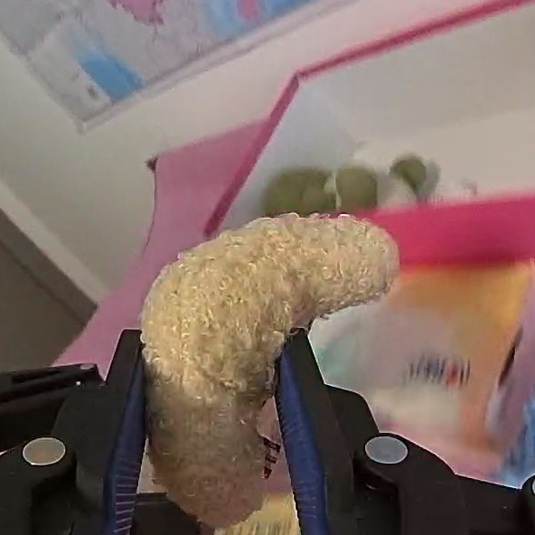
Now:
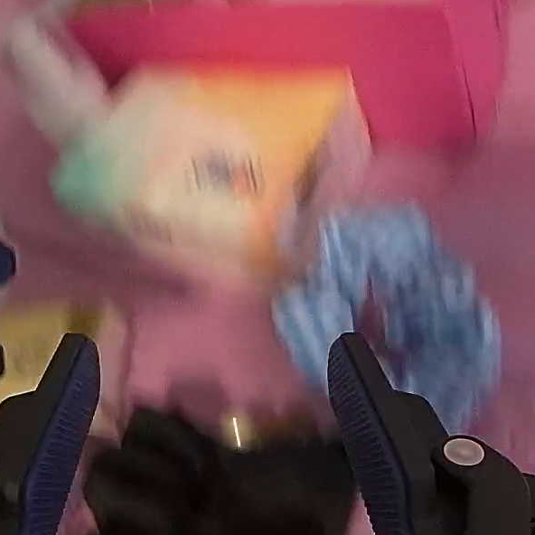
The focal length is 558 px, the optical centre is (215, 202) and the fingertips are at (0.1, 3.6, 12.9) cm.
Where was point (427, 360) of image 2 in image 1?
out of view
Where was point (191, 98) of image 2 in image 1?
[397, 303]
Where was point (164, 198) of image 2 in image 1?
[385, 400]
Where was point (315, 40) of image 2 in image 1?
[499, 232]
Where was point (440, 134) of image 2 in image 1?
out of view
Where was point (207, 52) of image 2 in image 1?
[404, 255]
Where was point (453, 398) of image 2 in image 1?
out of view
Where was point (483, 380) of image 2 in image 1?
out of view
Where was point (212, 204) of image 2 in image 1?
[429, 402]
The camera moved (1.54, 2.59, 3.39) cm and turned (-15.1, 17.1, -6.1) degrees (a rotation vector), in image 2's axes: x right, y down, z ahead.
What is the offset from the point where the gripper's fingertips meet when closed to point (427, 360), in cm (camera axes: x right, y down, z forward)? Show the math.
Match in image 1: out of view, so can't triangulate
Estimated depth: about 16.4 cm
Right of the camera: about 6.7 cm
Down from the camera: about 5.0 cm
From the fingertips = (right, down, depth) - fingertips = (6.7, 5.0, 16.4) - (0.1, 3.6, 12.9) = (6.6, 1.4, 3.5) cm
Would the fingertips close on that exact spot? no
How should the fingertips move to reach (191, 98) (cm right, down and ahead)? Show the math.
Match in image 1: (397, 303)
Lens distortion: too large to triangulate
Estimated depth: about 25.3 cm
Right of the camera = (x - centre x) * depth / focal length = (191 - 215) * 25.3 / 558 = -1.1 cm
Down from the camera = (y - centre y) * depth / focal length = (98 - 202) * 25.3 / 558 = -4.7 cm
From the fingertips = (right, down, depth) - fingertips = (-1.1, -4.7, 25.3) - (0.1, 3.6, 12.9) = (-1.2, -8.3, 12.4) cm
Would the fingertips close on that exact spot? no
